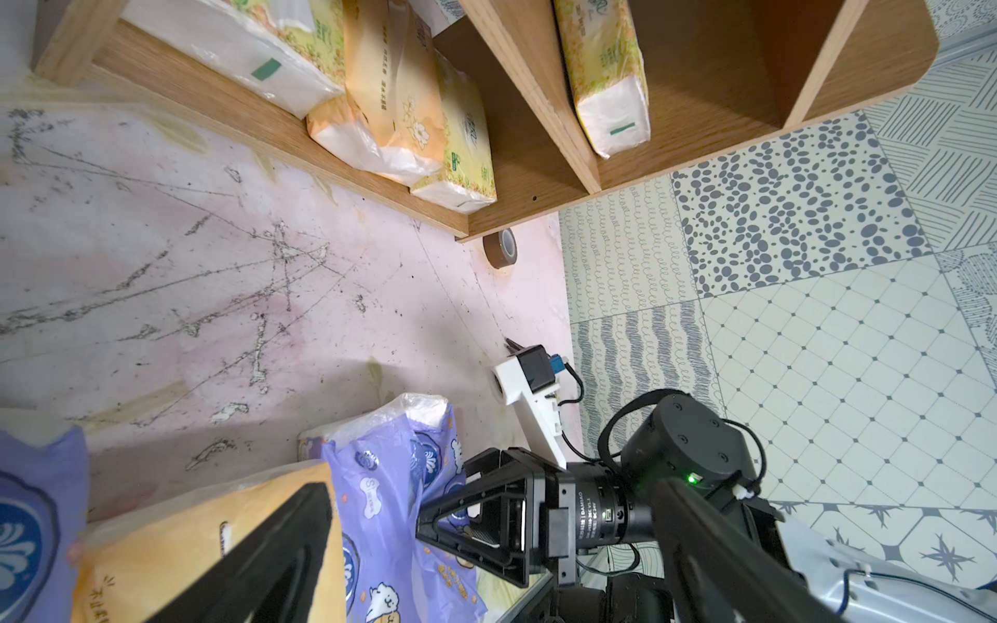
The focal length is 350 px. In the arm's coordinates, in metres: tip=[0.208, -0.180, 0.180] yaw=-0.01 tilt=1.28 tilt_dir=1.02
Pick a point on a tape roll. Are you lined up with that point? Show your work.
Tape roll: pixel (500, 243)
Spot straight below the gripper: (251, 502)
Gap right in the image ~ 0.240 m
Gap up in the image ~ 0.290 m
Image right, in the arm's axes = (cos(yaw), sin(yaw)) = (cos(-0.01), sin(-0.01)) = (1.000, -0.010)
Image up, in the arm's axes = (-sin(yaw), cos(yaw)) = (0.010, 1.000)
Move = gap right * image right + gap up * image up = 0.240 * (1.000, -0.010) + 0.290 * (0.010, 1.000) = (0.243, 0.288) m
Goal = tip + move = (0.208, -0.180) + (0.243, 0.288) = (0.451, 0.108) m
Distance to move = sqrt(0.243**2 + 0.288**2) = 0.377 m
Lined up (within 0.02 m)? 0.377 >= 0.02, so no
